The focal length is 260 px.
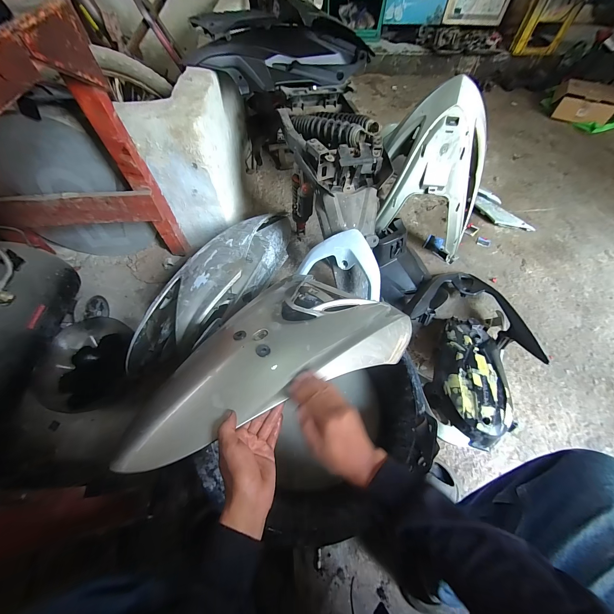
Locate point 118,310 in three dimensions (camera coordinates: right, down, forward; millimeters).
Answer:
(-629, 11, 880)

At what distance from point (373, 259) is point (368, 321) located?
0.240 meters

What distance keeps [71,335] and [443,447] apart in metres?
1.097

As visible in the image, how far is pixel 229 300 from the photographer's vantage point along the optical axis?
0.724m

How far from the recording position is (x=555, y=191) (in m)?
1.170

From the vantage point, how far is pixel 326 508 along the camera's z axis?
0.471 metres

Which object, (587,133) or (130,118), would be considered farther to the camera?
(587,133)

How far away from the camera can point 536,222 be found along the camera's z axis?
3.548 feet

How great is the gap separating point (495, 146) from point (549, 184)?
0.332m

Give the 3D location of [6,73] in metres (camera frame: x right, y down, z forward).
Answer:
(-0.412, -0.319, 0.361)

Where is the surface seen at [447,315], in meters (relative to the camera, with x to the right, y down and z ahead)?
(0.480, 0.029, 0.897)

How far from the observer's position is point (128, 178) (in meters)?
0.704

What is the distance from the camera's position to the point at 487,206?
110.1 centimetres

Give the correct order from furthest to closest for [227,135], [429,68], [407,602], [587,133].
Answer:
1. [429,68]
2. [587,133]
3. [227,135]
4. [407,602]

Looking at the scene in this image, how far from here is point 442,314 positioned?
2.970 ft

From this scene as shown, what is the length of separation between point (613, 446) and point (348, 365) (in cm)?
82.5

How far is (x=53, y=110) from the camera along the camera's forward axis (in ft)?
2.054

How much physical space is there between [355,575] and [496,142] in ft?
6.060

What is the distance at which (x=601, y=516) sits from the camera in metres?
0.280

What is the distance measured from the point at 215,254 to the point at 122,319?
41.1 centimetres

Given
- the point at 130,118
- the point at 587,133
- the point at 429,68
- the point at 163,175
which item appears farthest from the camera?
the point at 429,68

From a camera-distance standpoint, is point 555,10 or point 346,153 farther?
point 555,10
